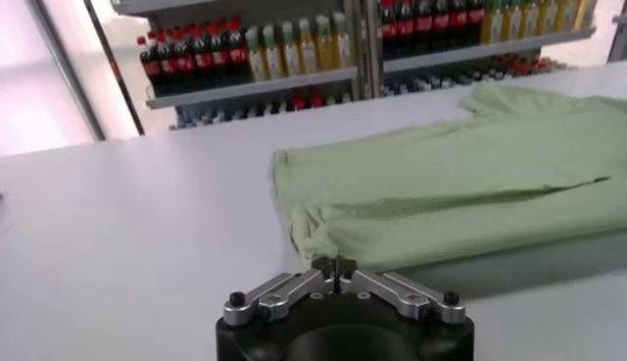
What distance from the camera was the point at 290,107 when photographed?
1.483 m

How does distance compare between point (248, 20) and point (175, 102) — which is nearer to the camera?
point (175, 102)

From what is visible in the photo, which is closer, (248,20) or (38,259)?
(38,259)

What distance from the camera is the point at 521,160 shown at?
0.396 metres

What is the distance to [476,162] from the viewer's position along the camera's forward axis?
0.406 m

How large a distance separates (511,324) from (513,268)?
5.7cm

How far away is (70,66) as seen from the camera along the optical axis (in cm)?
183.0

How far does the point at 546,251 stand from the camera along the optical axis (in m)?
0.281

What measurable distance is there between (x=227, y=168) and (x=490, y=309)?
0.395m

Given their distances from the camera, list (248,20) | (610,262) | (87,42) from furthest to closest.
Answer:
(87,42) > (248,20) > (610,262)

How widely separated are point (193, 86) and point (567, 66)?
162.2cm

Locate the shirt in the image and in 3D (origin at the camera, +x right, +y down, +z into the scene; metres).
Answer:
(460,185), at (0.167, 0.000, 0.366)

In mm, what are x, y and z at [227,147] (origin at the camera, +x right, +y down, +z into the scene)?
(-153, -68, 574)

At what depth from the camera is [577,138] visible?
1.391ft

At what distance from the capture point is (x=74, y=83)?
1.863 m

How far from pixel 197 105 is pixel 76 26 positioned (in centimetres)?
86.0

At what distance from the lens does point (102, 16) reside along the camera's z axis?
1.670 m

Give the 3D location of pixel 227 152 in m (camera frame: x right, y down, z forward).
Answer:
(-0.148, -0.057, 0.558)
